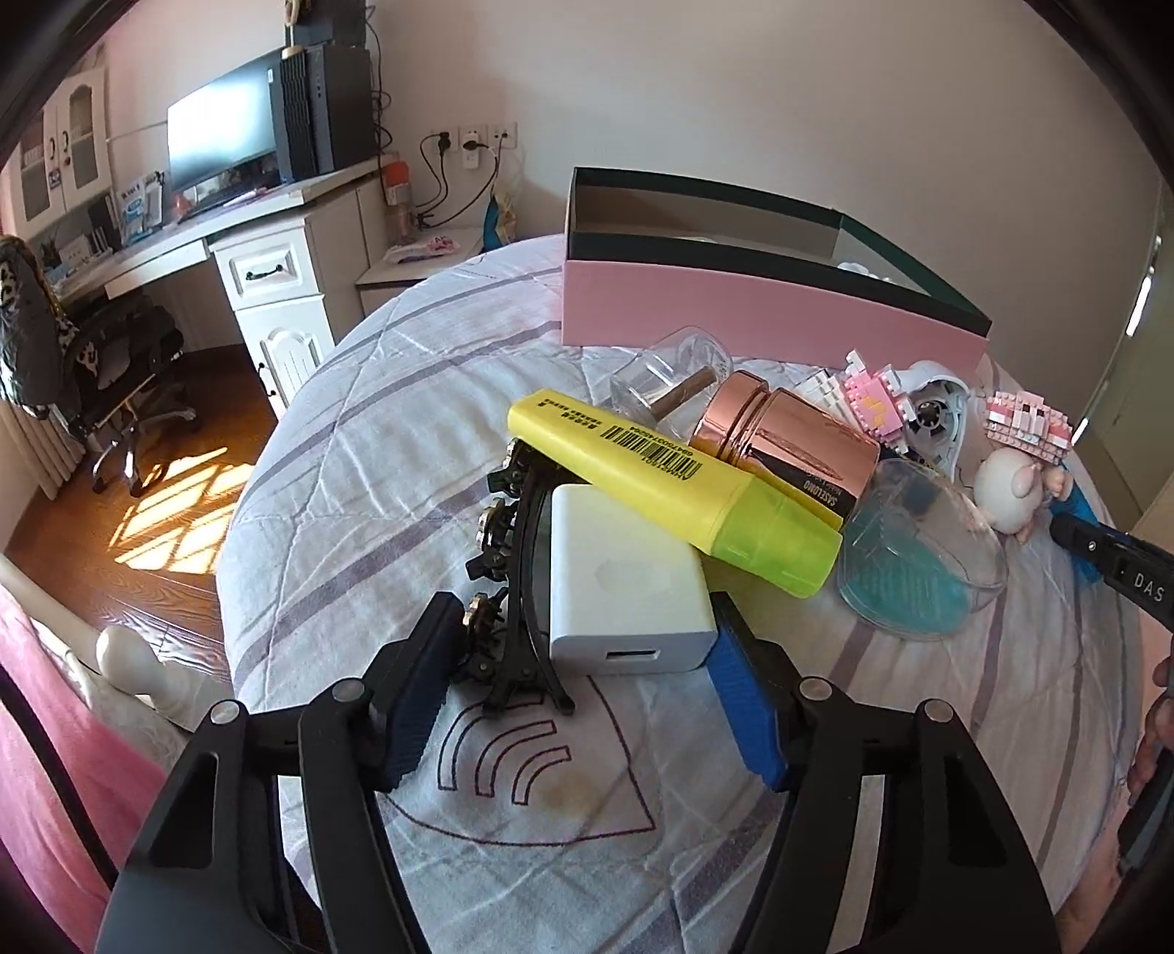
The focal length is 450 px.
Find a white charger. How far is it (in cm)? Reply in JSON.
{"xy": [629, 594], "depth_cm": 9.9}
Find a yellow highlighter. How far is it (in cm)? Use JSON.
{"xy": [731, 514], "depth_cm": 9.6}
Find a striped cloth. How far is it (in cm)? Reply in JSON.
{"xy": [617, 826], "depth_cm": 8.0}
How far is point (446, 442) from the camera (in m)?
0.161
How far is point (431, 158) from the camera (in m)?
1.023
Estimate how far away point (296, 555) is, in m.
0.125
